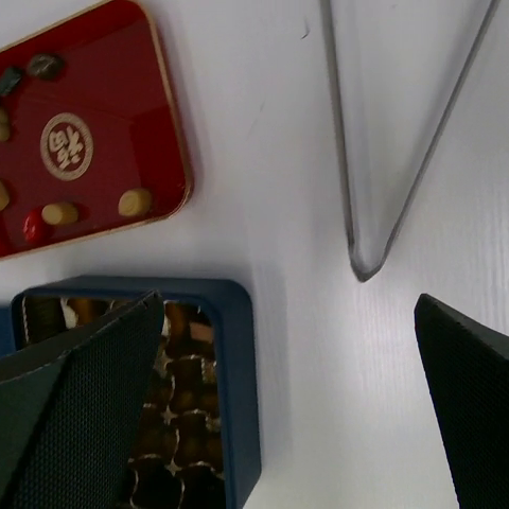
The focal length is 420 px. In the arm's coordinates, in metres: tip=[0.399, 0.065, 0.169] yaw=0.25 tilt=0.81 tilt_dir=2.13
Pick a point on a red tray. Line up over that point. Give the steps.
Red tray: at (113, 87)
Going straight down, the gripper lands at: (356, 255)
Gap right in the image ≈ -0.198 m
Gap up in the image ≈ 0.129 m
Image right, in the arm's axes = (cos(yaw), sin(yaw)) = (cos(0.25), sin(0.25)) = (0.969, 0.247)
Image up, in the arm's axes = (-sin(yaw), cos(yaw)) = (-0.247, 0.969)
Move = gap right × image right + gap up × image up = -0.198 × (0.969, 0.247) + 0.129 × (-0.247, 0.969) = (-0.224, 0.076) m
New position = tip + move = (0.399, 0.065) + (-0.224, 0.076) = (0.175, 0.141) m
Length of the move = √((-0.224)² + 0.076²) = 0.237 m
Lined up before moving (within 0.02 m)? 0.237 ≥ 0.02, so no
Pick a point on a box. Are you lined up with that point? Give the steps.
Box: at (198, 428)
Going straight down, the gripper lands at: (356, 255)
Gap right in the image ≈ -0.119 m
Gap up in the image ≈ -0.142 m
Image right, in the arm's axes = (cos(yaw), sin(yaw)) = (cos(0.25), sin(0.25)) = (0.969, 0.247)
Image up, in the arm's axes = (-sin(yaw), cos(yaw)) = (-0.247, 0.969)
Move = gap right × image right + gap up × image up = -0.119 × (0.969, 0.247) + (-0.142) × (-0.247, 0.969) = (-0.080, -0.167) m
New position = tip + move = (0.399, 0.065) + (-0.080, -0.167) = (0.319, -0.102) m
Length of the move = √((-0.080)² + (-0.167)²) = 0.185 m
Lined up (within 0.02 m)? 0.185 ≥ 0.02, so no
